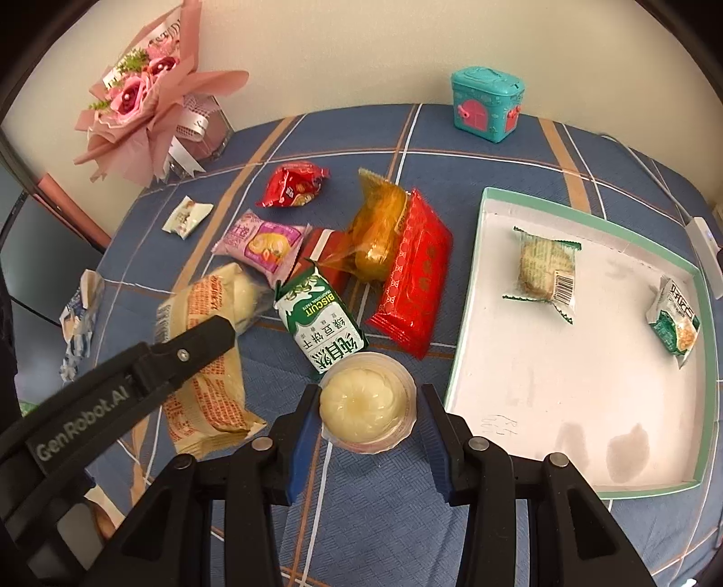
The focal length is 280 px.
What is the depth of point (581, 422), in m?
0.150
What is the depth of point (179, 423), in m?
0.104
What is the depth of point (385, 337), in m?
0.210
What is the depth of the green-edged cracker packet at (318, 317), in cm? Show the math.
Actual size ≈ 4.1 cm
Endpoints: (292, 334), (343, 302)
Apparent size = √((343 - 292)² + (334 - 302)²) = 60 px
Depth = focal length × actual size / apparent size = 280 × 4.1 / 60 = 19.1 cm
